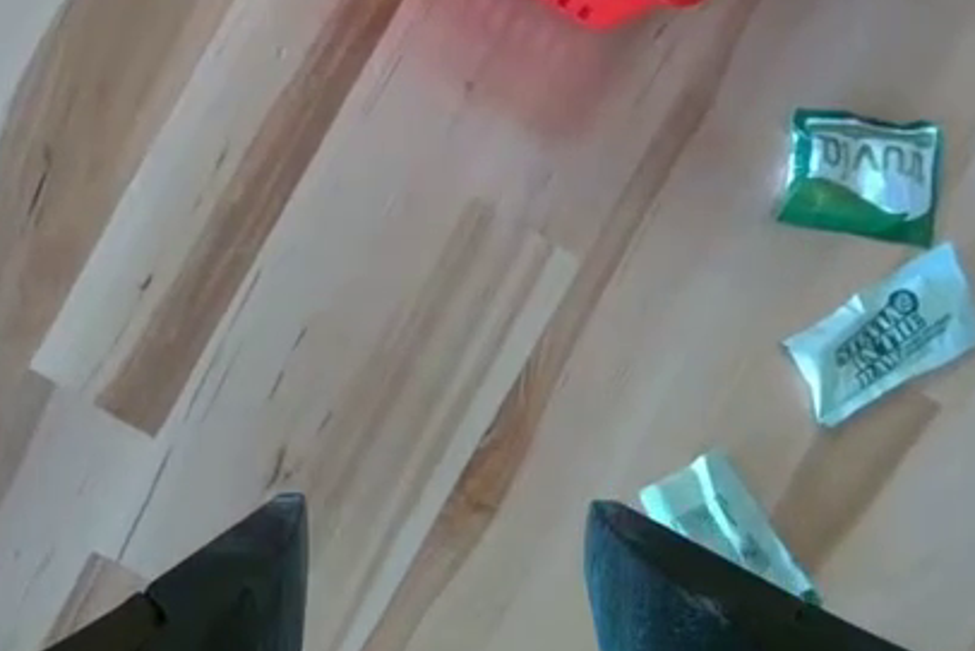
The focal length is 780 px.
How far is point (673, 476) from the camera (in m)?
0.24
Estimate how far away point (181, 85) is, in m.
0.23
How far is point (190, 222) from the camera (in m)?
0.24
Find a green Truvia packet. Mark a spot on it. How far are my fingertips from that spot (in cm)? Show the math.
Where the fingertips would meet: pixel (459, 541), depth: about 11.0 cm
Green Truvia packet: pixel (865, 169), depth: about 23.8 cm
Ahead = object depth - fingertip depth = 23.8 - 11.0 = 12.8 cm
Right of the fingertips: about 13.8 cm
Down from the fingertips: about -9.2 cm
Total distance = sqrt(ahead^2 + right^2 + down^2) = sqrt(12.8^2 + 13.8^2 + (-9.2)^2) = 21.0 cm
